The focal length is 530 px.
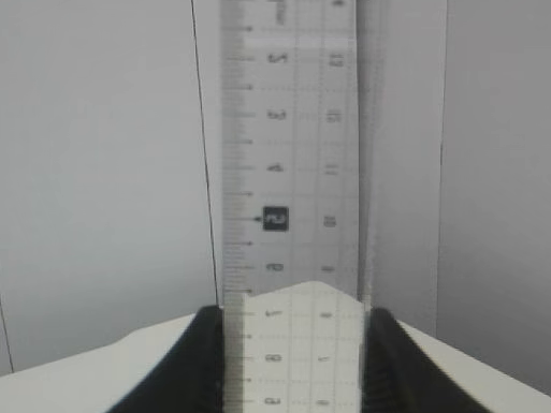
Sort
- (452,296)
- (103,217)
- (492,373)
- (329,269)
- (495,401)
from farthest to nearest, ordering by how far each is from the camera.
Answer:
1. (452,296)
2. (103,217)
3. (492,373)
4. (495,401)
5. (329,269)

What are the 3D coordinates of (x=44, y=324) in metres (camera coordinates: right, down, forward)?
(-0.414, 0.212, 0.963)

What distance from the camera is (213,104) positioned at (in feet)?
3.363

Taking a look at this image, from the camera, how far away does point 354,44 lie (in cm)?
9.9

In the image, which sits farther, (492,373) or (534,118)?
(534,118)

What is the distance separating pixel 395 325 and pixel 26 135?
0.902 m

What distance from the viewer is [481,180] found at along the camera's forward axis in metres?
1.004

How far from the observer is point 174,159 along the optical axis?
101.2cm

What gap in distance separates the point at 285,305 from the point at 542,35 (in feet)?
2.993

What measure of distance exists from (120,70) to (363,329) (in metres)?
0.910

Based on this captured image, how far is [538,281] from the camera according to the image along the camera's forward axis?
0.937m

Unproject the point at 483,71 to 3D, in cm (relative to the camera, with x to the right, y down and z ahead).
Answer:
(38.2, -24.8, 97.0)

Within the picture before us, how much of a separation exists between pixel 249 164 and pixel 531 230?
0.943 metres

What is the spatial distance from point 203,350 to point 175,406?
0.72 inches

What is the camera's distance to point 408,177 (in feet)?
3.790

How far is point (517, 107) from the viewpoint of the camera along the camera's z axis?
0.915 meters

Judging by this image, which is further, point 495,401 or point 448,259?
point 448,259

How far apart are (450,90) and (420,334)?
488 mm

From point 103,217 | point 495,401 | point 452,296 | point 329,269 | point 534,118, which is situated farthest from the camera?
point 452,296

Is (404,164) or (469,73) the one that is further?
(404,164)

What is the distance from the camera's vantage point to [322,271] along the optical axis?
0.111m

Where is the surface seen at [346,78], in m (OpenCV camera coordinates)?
(0.013, -0.024, 0.100)

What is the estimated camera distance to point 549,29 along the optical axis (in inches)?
33.45
